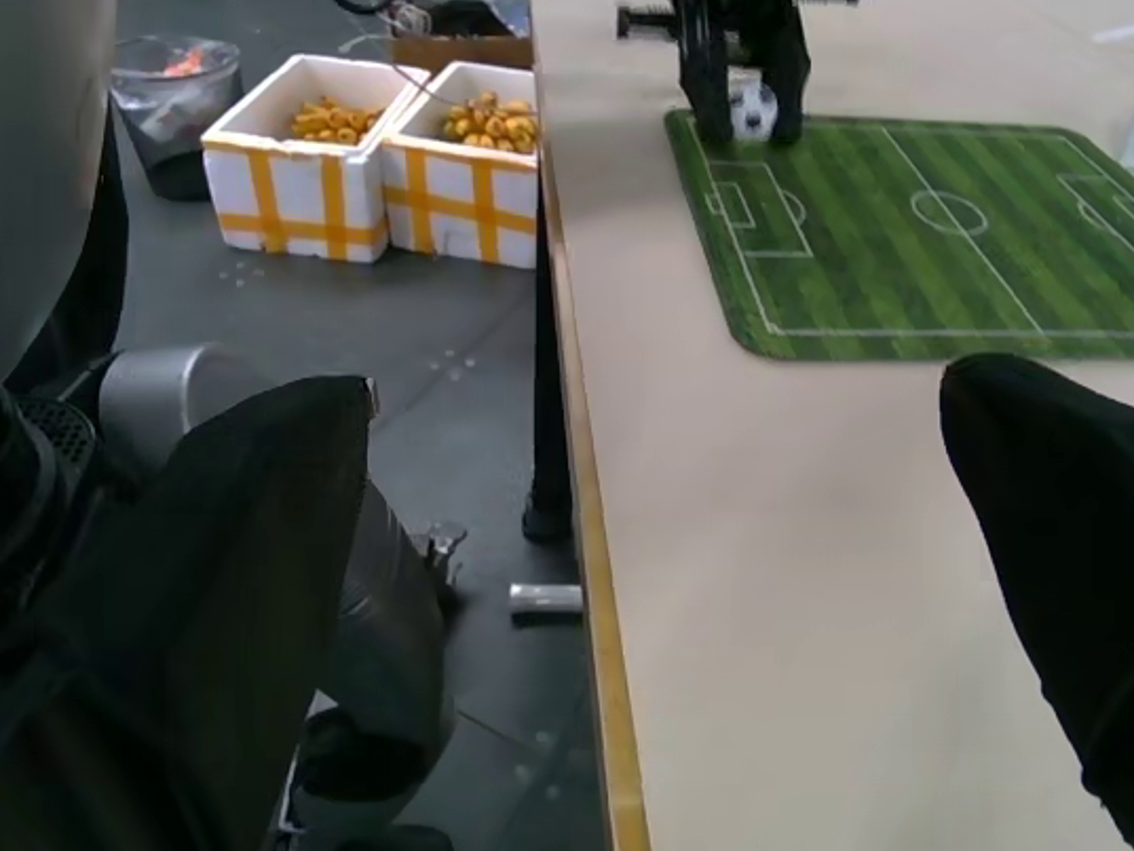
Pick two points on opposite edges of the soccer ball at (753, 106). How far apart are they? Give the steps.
Actual size ≈ 2.7 cm
Endpoints: (753, 83), (753, 140)
Apparent size = 140 - 83 = 57 px
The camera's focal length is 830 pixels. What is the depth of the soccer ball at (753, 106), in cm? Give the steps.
Distance from the camera = focal length * actual size / apparent size = 830 * 2.7 / 57 = 39.3 cm
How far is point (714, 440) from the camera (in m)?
0.24
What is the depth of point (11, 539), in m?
0.25
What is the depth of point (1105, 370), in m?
0.28
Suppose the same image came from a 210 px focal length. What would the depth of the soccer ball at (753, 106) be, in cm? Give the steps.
Distance from the camera = focal length * actual size / apparent size = 210 * 2.7 / 57 = 9.9 cm
